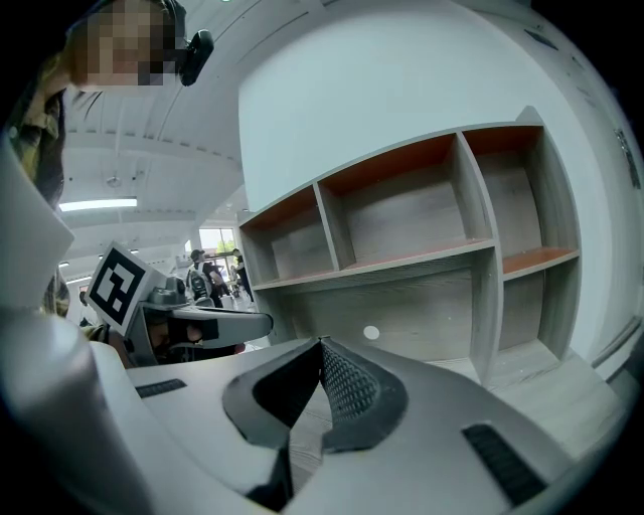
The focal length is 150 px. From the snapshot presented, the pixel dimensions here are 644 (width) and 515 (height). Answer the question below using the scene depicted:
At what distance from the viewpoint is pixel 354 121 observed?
0.370 m

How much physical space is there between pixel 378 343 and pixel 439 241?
1.134 ft

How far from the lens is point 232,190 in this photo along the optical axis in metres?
2.555

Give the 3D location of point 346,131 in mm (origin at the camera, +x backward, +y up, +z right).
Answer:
(-387, 409, 75)

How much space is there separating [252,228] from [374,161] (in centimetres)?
44.2

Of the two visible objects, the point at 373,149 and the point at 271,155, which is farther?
the point at 271,155

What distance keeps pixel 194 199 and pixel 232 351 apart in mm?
3610

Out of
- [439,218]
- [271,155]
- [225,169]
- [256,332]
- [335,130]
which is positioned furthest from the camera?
[225,169]

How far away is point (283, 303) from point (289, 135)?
0.656 m

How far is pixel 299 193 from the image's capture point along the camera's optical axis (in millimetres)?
370

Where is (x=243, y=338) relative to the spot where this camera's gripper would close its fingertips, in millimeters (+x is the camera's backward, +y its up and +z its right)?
(-26, -24, -73)

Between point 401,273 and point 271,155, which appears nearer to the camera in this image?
point 401,273

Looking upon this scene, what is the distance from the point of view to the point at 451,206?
30.1 centimetres

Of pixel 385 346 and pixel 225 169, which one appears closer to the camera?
pixel 385 346

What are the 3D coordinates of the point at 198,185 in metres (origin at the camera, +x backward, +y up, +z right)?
(-2.091, 1.353, -2.205)

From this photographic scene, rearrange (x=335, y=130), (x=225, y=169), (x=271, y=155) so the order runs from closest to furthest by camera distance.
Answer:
(x=335, y=130)
(x=271, y=155)
(x=225, y=169)

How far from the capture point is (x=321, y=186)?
13.46 inches

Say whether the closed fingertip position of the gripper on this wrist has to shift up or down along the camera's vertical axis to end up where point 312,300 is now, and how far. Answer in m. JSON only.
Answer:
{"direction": "down", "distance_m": 0.084}

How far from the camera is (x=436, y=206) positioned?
12.57 inches

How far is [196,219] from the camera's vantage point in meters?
2.986

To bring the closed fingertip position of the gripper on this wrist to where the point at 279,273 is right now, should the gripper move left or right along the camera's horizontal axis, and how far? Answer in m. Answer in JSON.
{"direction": "left", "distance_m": 0.164}

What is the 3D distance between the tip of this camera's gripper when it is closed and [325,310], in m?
0.414

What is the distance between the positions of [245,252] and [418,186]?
54.7 centimetres

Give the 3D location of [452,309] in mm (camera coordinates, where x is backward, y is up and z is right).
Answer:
(-320, -127, 343)

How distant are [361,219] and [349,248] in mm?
91

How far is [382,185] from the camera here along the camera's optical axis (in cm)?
37.2

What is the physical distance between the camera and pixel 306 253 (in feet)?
1.691
